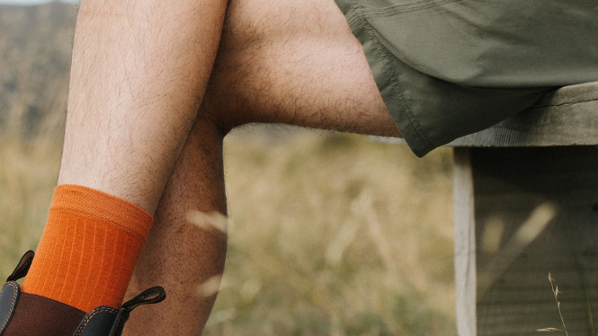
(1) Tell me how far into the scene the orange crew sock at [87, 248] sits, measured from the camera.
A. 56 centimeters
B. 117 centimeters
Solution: B. 117 centimeters
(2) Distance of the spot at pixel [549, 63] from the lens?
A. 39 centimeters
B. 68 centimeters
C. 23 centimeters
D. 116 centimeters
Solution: D. 116 centimeters
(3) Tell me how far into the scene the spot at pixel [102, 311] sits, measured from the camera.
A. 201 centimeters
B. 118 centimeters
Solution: B. 118 centimeters
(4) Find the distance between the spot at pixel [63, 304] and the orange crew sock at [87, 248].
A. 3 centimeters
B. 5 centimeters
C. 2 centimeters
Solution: B. 5 centimeters
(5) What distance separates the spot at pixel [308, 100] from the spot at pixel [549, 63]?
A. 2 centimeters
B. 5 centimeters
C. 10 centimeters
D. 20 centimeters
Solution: D. 20 centimeters
